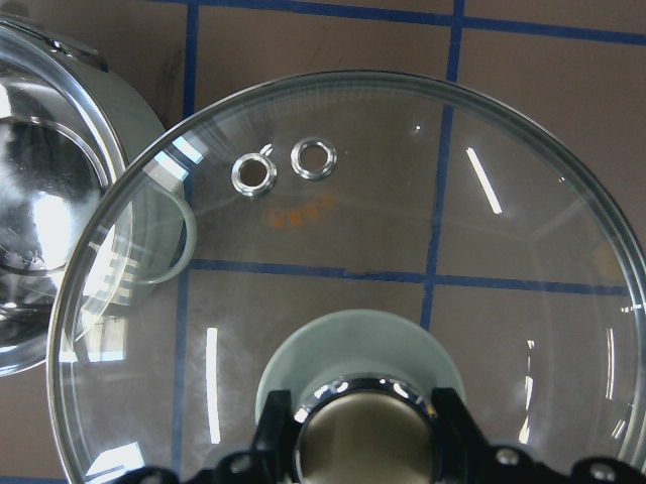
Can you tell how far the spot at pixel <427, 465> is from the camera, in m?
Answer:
Somewhere near 0.130 meters.
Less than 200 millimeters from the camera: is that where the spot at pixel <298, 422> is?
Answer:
yes
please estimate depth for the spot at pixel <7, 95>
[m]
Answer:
The camera is 0.367 meters from the spot at pixel <7, 95>.
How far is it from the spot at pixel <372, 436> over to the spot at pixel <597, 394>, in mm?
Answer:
129 millimeters or so.
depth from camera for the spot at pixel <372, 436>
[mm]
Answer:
I'd say 130 millimeters.
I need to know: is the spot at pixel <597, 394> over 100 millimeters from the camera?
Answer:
yes
